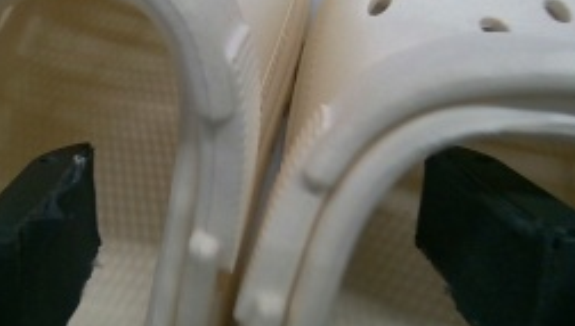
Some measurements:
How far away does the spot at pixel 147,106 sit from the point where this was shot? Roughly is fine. The camera is 16 centimetres from the spot at pixel 147,106.
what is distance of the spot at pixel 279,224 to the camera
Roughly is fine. Looks like 8 centimetres.
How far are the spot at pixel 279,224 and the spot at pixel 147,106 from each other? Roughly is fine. That's roughly 9 centimetres.
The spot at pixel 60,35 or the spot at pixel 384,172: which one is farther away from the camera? That's the spot at pixel 60,35.
